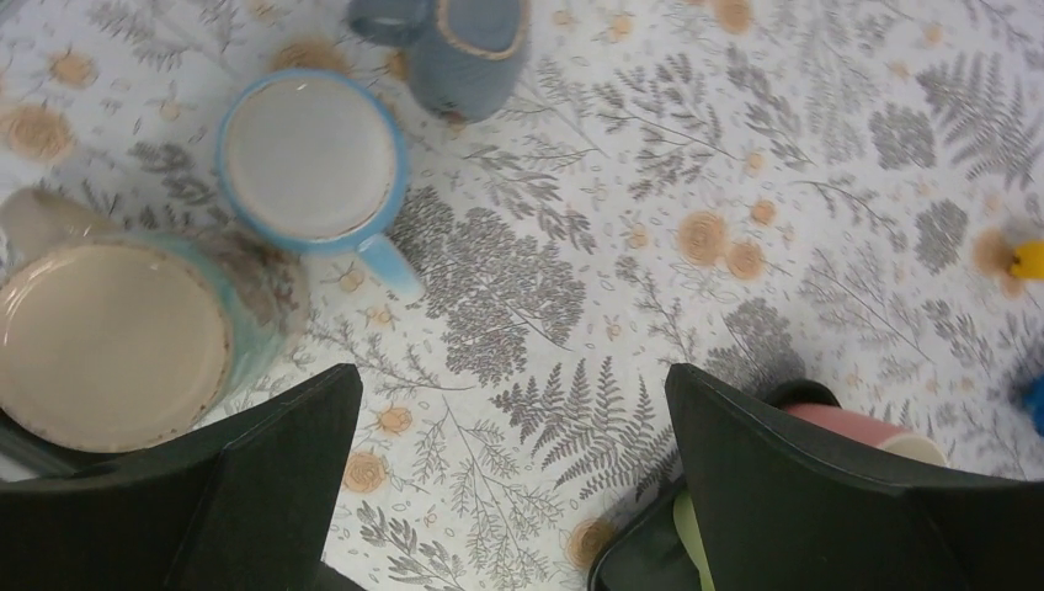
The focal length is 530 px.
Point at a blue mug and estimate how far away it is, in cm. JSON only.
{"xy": [310, 161], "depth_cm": 23.0}
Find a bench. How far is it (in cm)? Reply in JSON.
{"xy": [739, 148], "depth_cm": 38.6}
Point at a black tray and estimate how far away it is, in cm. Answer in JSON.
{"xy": [617, 560], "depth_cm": 39.4}
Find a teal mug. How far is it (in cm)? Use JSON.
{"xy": [116, 339], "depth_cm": 17.3}
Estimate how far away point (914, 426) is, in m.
0.459
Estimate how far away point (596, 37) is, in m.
0.349
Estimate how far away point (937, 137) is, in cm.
43.2
